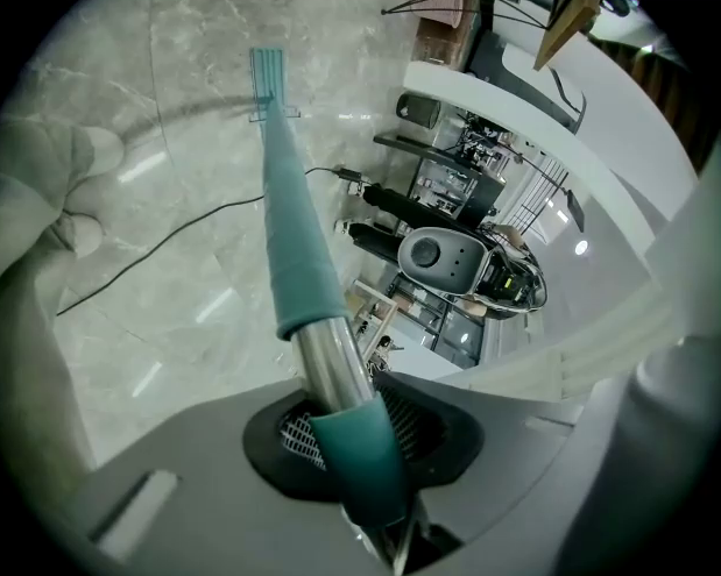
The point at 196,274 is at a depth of 48.5 centimeters.
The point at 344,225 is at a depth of 130.1 centimeters.
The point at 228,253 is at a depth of 57.9 centimeters.
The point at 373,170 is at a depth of 124.9 centimeters.
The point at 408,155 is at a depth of 134.5 centimeters.
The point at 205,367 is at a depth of 69.7 centimeters.
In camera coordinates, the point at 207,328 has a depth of 63.5 centimeters.
